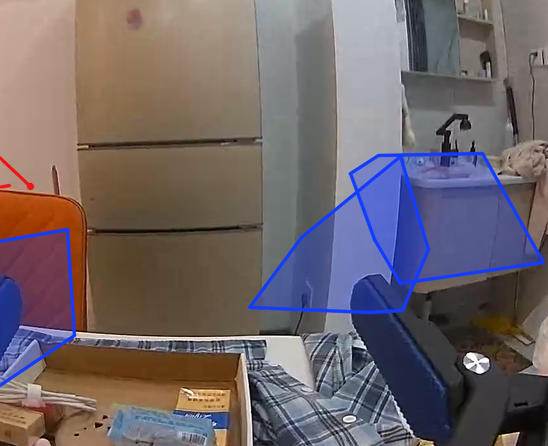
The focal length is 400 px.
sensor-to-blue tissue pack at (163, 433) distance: 28 cm
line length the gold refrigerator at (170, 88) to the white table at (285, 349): 78 cm
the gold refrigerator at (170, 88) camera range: 100 cm
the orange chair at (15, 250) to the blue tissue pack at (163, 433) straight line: 47 cm
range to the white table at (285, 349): 52 cm
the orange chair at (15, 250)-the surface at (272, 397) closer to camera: the surface at (272, 397)
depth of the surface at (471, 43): 167 cm
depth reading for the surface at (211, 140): 106 cm
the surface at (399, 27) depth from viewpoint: 155 cm
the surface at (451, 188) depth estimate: 133 cm
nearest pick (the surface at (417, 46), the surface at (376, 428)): the surface at (376, 428)
